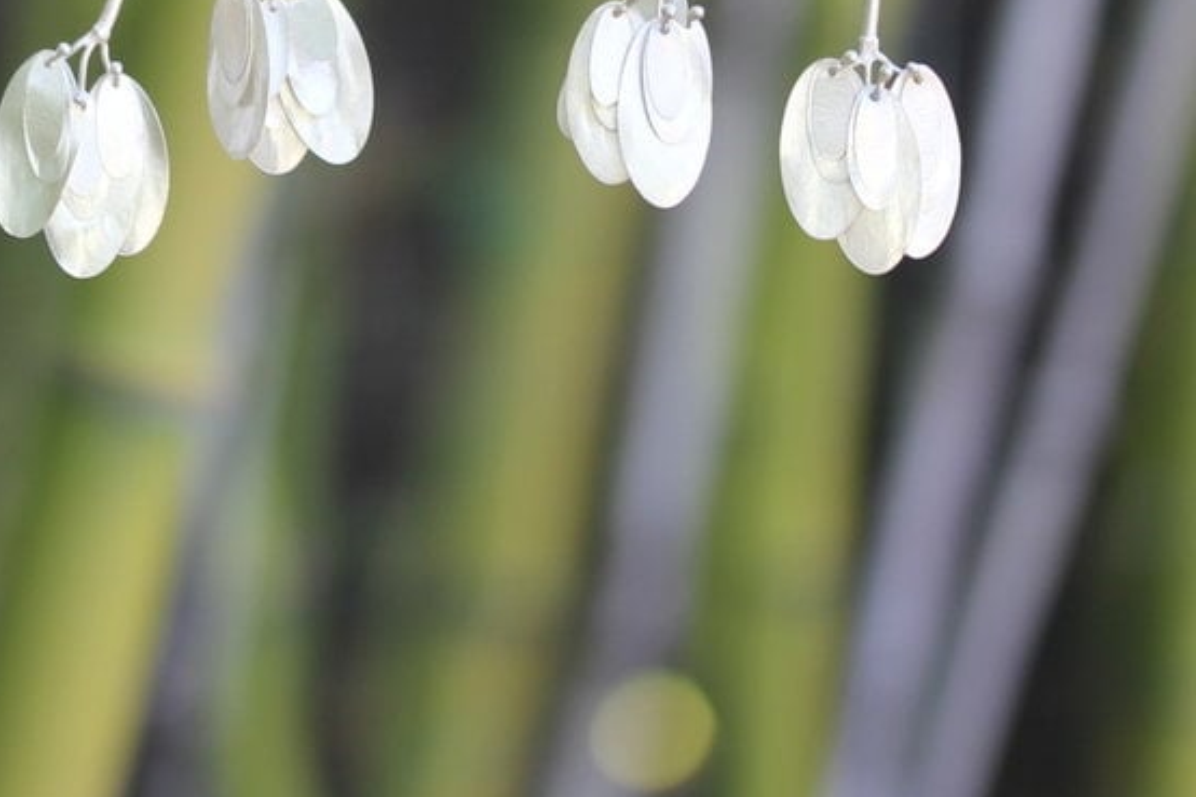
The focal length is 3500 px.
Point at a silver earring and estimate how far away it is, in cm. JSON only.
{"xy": [642, 35], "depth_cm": 28.9}
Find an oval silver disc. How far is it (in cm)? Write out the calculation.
Pixel: (648, 145)
Endpoints: (635, 35), (676, 201)
Size in pixels = √((676 − 635)² + (201 − 35)²) = 171 px
Actual size ≈ 1.4 cm
Distance = focal length × actual size ÷ size in pixels = 3500 × 1.4 ÷ 171 = 28.7 cm
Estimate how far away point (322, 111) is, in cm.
28.6
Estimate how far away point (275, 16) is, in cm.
28.4
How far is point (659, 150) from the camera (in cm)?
28.6
